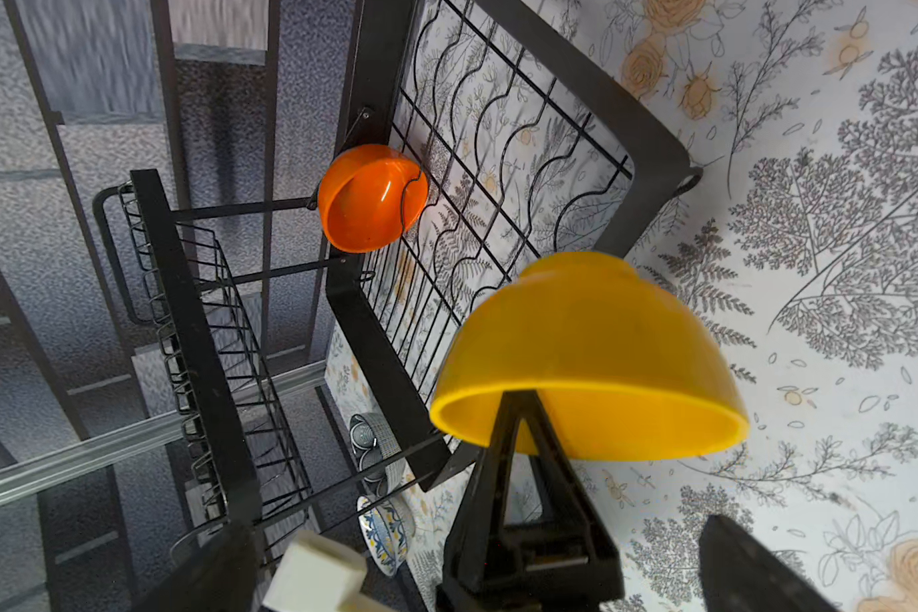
Determine the left-right offset of the orange bowl at (372, 193) from the fingertips. Roughly is fine. Tell me briefly.
About 4 inches left.

For the next grasp on the yellow bowl at (582, 335), shift left or shift right? Tell me briefly.
From what I can see, right.

how far ahead of the gripper tips is the orange bowl at (372, 193) along its axis
Roughly is fine. Answer in a sentence.
The orange bowl at (372, 193) is 16 inches ahead.

